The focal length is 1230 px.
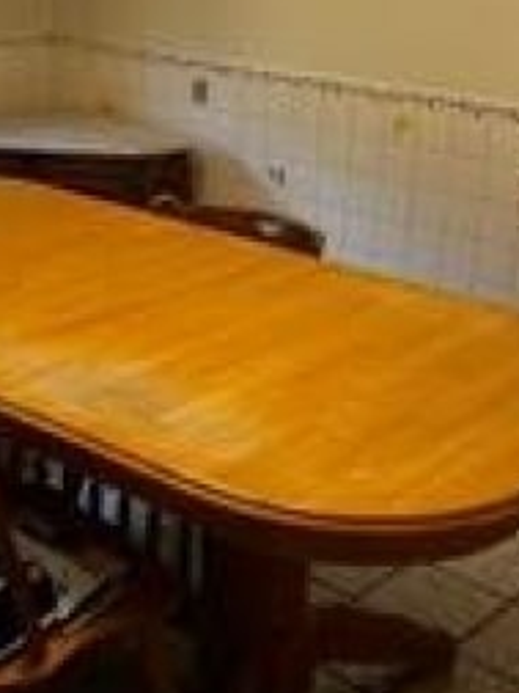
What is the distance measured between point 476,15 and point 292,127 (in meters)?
0.65

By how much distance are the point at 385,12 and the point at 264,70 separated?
0.44 m

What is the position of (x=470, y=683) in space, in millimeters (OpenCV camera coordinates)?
(400, 637, 2439)

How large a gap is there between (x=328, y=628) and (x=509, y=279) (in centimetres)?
116

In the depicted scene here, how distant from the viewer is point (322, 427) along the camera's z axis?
1625mm

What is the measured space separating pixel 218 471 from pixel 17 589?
349 millimetres

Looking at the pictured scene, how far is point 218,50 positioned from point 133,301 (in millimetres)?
1675

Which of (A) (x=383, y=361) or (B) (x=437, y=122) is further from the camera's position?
(B) (x=437, y=122)

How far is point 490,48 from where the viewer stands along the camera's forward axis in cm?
297

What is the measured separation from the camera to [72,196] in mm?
2747

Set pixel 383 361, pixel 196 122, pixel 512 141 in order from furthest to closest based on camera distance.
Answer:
pixel 196 122 > pixel 512 141 > pixel 383 361

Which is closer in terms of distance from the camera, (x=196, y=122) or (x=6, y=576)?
(x=6, y=576)

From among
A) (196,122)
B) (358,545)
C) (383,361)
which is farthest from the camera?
(196,122)

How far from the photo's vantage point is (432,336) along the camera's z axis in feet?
6.42

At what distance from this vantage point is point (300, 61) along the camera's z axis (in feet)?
11.0

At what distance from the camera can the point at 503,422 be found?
167 cm

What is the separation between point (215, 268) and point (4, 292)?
1.31 ft

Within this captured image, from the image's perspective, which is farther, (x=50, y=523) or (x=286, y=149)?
(x=286, y=149)

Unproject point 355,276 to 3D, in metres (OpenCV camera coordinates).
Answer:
(0.17, -0.13, 2.23)

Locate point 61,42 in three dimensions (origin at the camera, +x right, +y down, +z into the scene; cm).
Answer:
(-66, -101, 398)

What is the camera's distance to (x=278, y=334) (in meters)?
1.95

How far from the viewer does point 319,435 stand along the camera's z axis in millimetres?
1601

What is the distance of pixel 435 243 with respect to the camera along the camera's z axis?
126 inches
